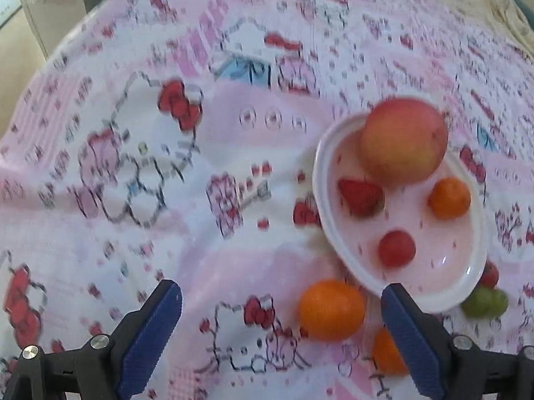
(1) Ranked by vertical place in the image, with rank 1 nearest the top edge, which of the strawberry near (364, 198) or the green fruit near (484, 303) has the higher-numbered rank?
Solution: The green fruit.
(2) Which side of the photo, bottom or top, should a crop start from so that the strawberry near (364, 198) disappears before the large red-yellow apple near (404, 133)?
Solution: Bottom.
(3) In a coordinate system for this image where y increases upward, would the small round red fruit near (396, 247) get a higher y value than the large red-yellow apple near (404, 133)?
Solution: No.
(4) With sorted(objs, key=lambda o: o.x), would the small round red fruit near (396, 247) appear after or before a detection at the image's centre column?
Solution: After.
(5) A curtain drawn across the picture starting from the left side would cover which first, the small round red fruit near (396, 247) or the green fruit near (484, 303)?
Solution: The small round red fruit.
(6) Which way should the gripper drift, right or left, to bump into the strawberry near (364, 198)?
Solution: Right.
